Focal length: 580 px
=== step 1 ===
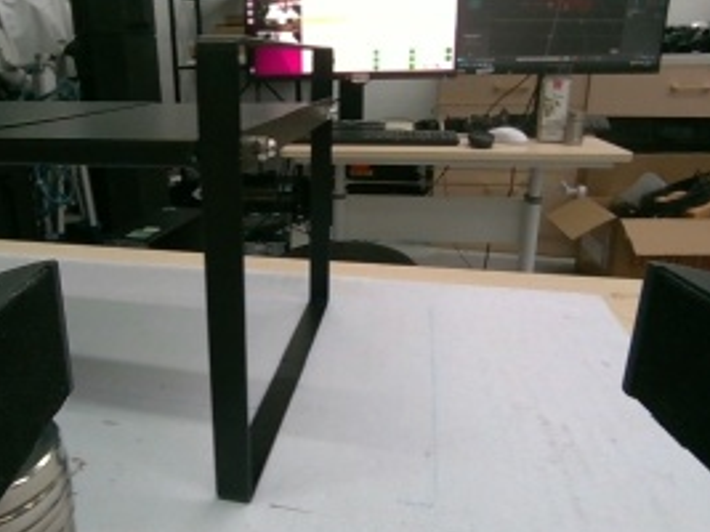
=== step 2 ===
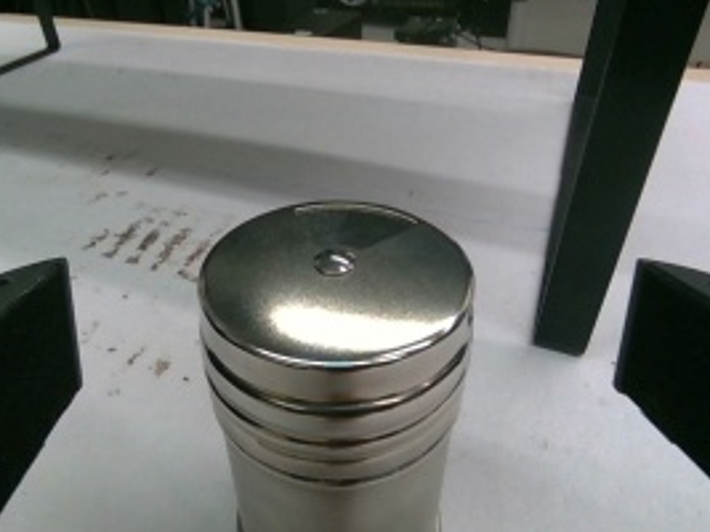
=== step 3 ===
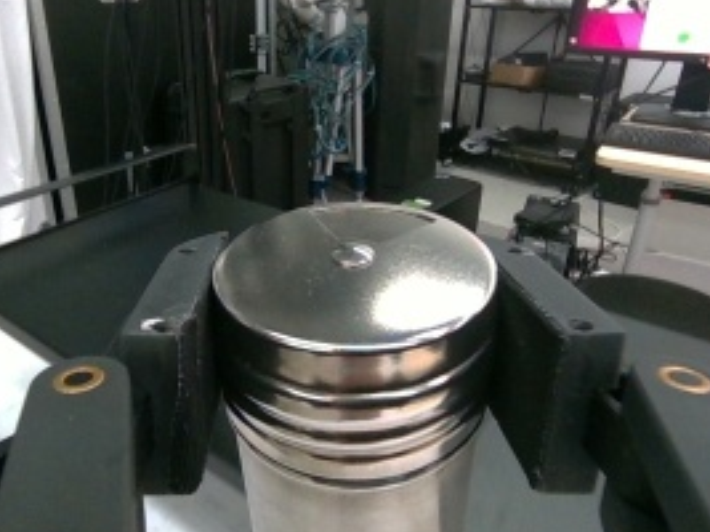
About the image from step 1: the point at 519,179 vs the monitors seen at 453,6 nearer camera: The monitors seen at 453,6
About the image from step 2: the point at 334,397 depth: 0.07 m
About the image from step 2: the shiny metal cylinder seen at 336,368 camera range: 0.07 m
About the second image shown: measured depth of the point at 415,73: 0.38 m
